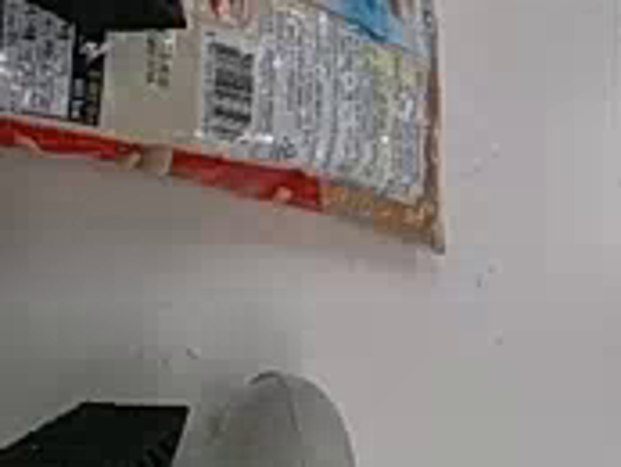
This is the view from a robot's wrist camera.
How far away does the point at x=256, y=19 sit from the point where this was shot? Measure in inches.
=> 10.6 in.
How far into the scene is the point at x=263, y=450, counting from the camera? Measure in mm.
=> The depth is 232 mm.
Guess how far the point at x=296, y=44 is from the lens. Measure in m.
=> Roughly 0.278 m.
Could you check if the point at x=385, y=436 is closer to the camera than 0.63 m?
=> yep
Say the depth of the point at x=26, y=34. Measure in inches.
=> The point at x=26, y=34 sits about 9.3 in away.
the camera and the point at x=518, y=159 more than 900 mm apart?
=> nope
